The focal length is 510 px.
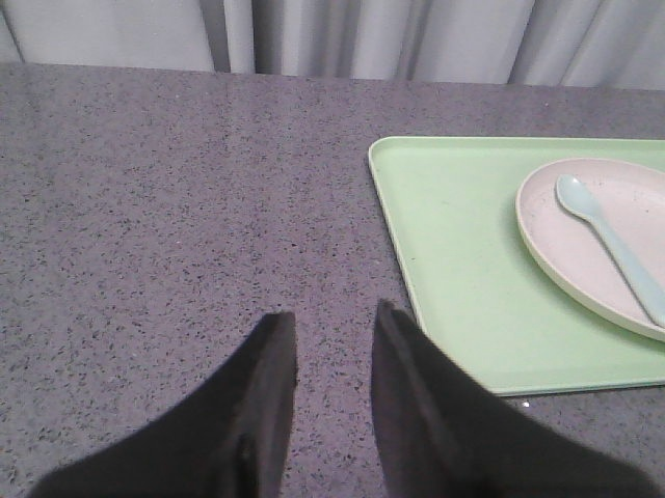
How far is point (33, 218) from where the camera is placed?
14.69 inches

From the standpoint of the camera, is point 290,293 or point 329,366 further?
point 290,293

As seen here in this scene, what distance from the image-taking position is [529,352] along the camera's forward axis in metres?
0.329

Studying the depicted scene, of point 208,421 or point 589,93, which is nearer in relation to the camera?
point 208,421

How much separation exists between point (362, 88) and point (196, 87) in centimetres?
18.1

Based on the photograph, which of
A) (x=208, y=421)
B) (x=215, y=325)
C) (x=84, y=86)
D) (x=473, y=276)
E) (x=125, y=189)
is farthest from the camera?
(x=84, y=86)

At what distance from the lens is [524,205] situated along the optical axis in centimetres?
41.6

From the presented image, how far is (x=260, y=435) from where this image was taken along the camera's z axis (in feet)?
0.260

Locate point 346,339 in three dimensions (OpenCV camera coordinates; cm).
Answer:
(0.8, 7.2, 32.3)

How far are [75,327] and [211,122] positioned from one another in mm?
246

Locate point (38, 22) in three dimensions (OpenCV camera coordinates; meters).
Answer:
(-0.295, -0.204, 0.514)

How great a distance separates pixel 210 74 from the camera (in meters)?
0.563

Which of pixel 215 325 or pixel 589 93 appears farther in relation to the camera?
pixel 589 93

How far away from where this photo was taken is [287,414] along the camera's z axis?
0.358 ft

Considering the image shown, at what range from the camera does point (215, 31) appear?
55.3cm

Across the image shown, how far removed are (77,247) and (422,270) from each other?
244 millimetres

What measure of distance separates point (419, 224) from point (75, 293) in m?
0.252

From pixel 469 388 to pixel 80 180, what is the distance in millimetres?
402

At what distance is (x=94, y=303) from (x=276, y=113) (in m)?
0.270

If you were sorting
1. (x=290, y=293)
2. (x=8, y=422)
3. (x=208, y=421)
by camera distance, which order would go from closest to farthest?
(x=208, y=421) < (x=8, y=422) < (x=290, y=293)

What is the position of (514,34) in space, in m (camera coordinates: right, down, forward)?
(0.206, -0.217, 0.582)

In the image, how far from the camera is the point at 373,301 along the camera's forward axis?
349mm

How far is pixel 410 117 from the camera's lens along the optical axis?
540 mm
